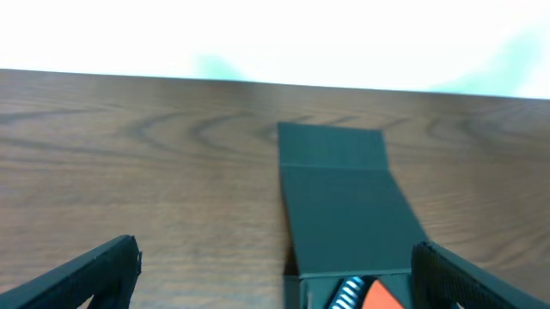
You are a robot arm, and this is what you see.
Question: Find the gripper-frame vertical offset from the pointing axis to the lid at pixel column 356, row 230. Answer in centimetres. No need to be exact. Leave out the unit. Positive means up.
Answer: -19

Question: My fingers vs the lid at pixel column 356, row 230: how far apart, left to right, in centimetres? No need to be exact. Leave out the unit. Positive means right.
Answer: 11

